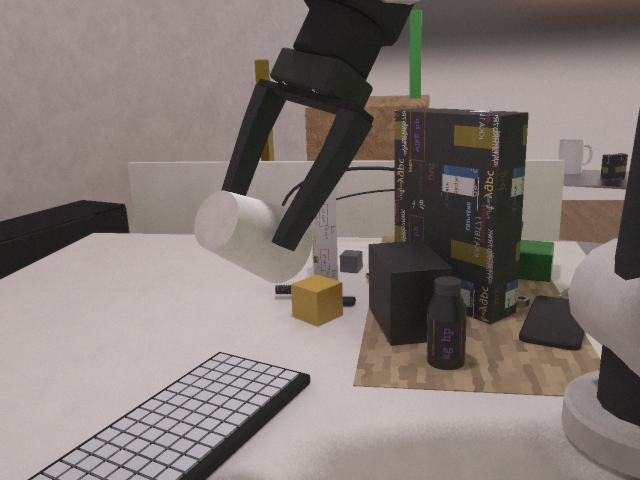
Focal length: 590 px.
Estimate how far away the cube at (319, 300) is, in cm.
83.8
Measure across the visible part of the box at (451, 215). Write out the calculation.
Real size ≈ 18.9 cm
Endpoints: (395, 213), (521, 218)
Apparent size = √((521 − 395)² + (218 − 213)²) = 126 px
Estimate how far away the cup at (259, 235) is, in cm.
46.1
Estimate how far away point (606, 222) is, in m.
4.439
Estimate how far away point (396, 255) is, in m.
0.788
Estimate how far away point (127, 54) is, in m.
3.321
